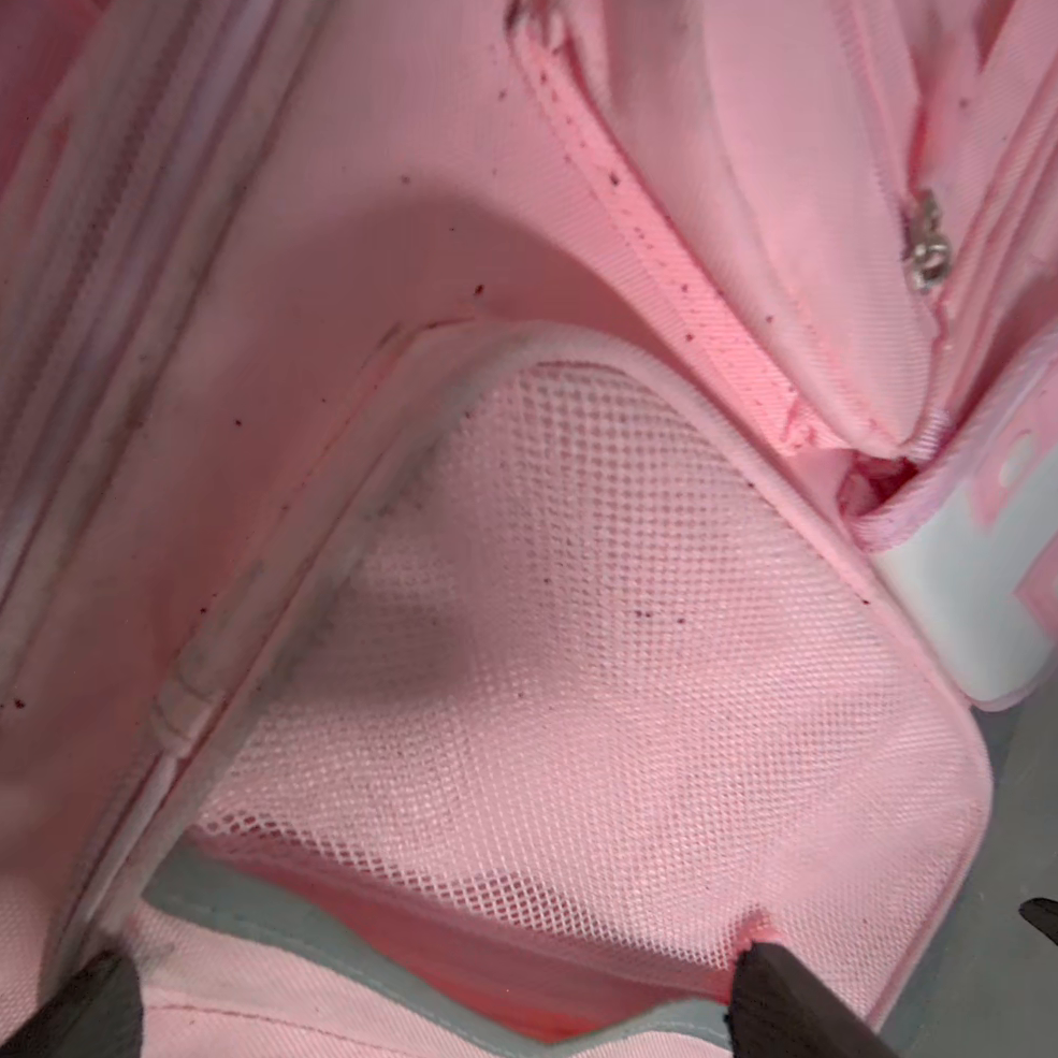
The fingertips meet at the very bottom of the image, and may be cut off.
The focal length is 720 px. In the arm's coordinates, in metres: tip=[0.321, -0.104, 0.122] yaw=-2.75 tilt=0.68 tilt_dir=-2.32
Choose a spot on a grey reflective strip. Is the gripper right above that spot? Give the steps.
Grey reflective strip: at (200, 890)
Where the gripper would land: (363, 934)
Error right in the picture ≈ -0.022 m
Error up in the picture ≈ 0.013 m
Picture right, in the arm's axes = (cos(yaw), sin(yaw)) = (cos(-2.75), sin(-2.75)) = (-0.924, -0.382)
Picture up, in the arm's axes = (-sin(yaw), cos(yaw)) = (0.382, -0.924)
Move = error right · picture right + error up · picture up = -0.022 · (-0.924, -0.382) + 0.013 · (0.382, -0.924) = (0.025, -0.004) m
Target = tip + move = (0.321, -0.104) + (0.025, -0.004) = (0.346, -0.108) m
Distance to move = √(0.025² + (-0.004)²) = 0.025 m
Lined up (within 0.02 m)? 0.025 ≥ 0.02, so no
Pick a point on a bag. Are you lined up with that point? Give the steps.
Bag: at (672, 407)
Where the gripper would land: (363, 934)
Error right in the picture ≈ 0.044 m
Error up in the picture ≈ 0.072 m
Picture right, in the arm's axes = (cos(yaw), sin(yaw)) = (cos(-2.75), sin(-2.75)) = (-0.924, -0.382)
Picture up, in the arm's axes = (-sin(yaw), cos(yaw)) = (0.382, -0.924)
Move = error right · picture right + error up · picture up = 0.044 · (-0.924, -0.382) + 0.072 · (0.382, -0.924) = (-0.013, -0.083) m
Target = tip + move = (0.321, -0.104) + (-0.013, -0.083) = (0.308, -0.187) m
Distance to move = √((-0.013)² + (-0.083)²) = 0.084 m
Lined up (within 0.02 m)? 0.084 ≥ 0.02, so no
